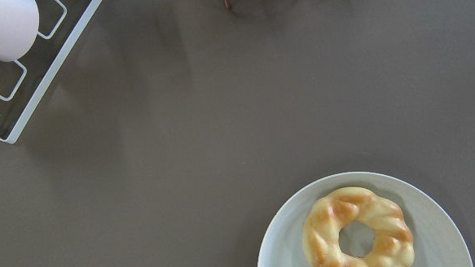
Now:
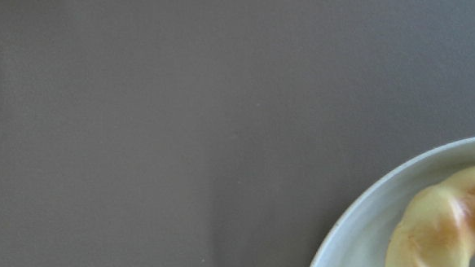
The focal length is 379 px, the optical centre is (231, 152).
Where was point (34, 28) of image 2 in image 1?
[137, 133]
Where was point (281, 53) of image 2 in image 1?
[253, 138]
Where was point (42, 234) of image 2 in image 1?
[143, 230]
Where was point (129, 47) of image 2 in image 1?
[181, 140]
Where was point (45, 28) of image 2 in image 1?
[142, 133]
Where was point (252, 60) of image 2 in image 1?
[240, 143]
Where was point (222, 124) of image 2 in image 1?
[226, 173]
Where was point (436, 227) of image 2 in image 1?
[320, 215]
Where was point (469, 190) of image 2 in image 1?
[336, 198]
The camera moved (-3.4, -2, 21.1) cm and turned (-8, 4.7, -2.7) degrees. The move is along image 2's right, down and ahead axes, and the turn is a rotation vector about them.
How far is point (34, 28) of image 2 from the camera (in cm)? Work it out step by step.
Match in image 1: (137, 133)
Lens distortion: small
Without the rotation = (137, 133) rotated by (8, -4.7, 2.7) degrees = (103, 73)
Parallax in x = 103 - 34 = 69 px
Pixels from centre = 103 - 231 = -128 px
Depth = (focal length * move right - pixels from centre * move ahead) / parallax = (379 * (-3.4) - (-128) * 21.1) / 69 = (-1288.6 - (-2700.8)) / 69 = 1412.2 / 69 = 20.5 cm
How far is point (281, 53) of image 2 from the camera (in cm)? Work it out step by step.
Match in image 1: (253, 138)
Lens distortion: small
Without the rotation = (253, 138) rotated by (8, -4.7, 2.7) degrees = (224, 85)
Parallax in x = 224 - 281 = -57 px
Pixels from centre = 224 - 231 = -7 px
Depth = (focal length * move right - pixels from centre * move ahead) / parallax = (379 * (-3.4) - (-7) * 21.1) / (-57) = (-1288.6 - (-147.7)) / (-57) = -1140.9 / (-57) = 20.0 cm
